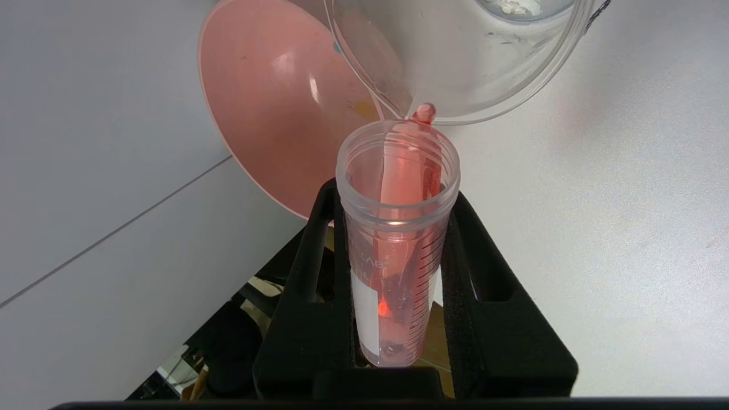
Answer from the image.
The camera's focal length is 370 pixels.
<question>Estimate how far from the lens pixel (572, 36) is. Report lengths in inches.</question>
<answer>Estimated at 7.1 in.</answer>
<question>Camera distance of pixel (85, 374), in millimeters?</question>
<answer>Depth: 432 mm.</answer>
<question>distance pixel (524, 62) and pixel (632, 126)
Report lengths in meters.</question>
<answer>It's about 0.064 m.</answer>
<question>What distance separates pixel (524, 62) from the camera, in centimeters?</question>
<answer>The camera is 20.1 cm from pixel (524, 62).</answer>
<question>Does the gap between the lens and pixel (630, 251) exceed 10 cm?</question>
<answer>Yes.</answer>
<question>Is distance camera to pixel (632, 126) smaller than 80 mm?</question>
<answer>No.</answer>
